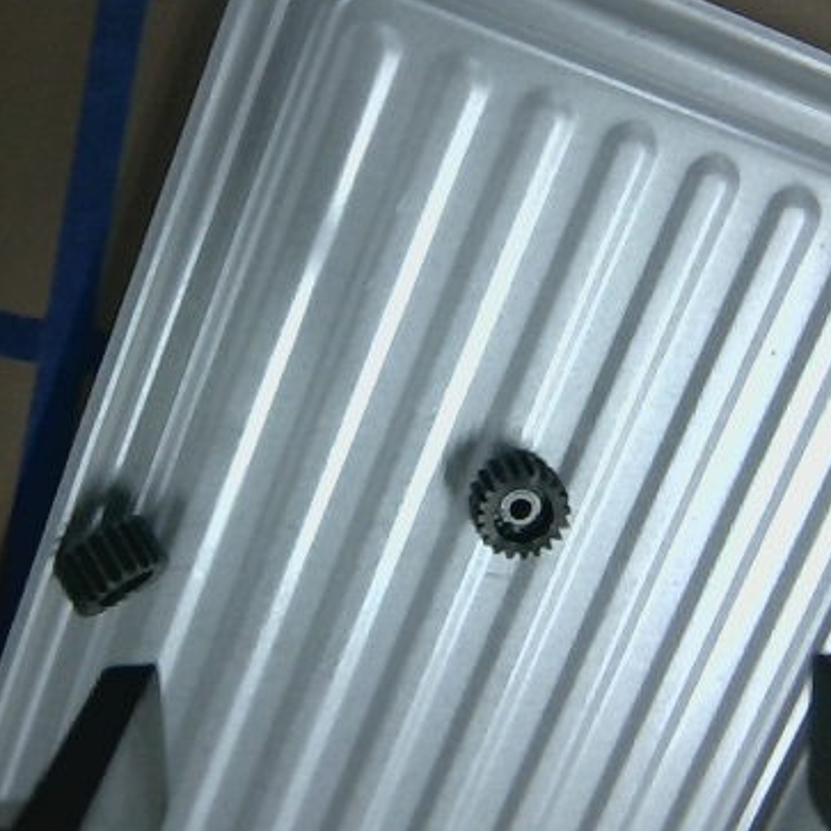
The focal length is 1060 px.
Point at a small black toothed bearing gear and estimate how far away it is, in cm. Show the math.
Position in the image: (520, 500)
Opposite edges: (489, 461), (546, 546)
Apparent span = sqrt((546 - 489)**2 + (546 - 461)**2) = 102 px
Real span ~ 2.2 cm
Depth = focal length * real span / apparent span = 1060 * 2.2 / 102 = 22.9 cm
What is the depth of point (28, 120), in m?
0.223
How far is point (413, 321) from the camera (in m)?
0.234
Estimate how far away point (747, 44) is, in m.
0.226
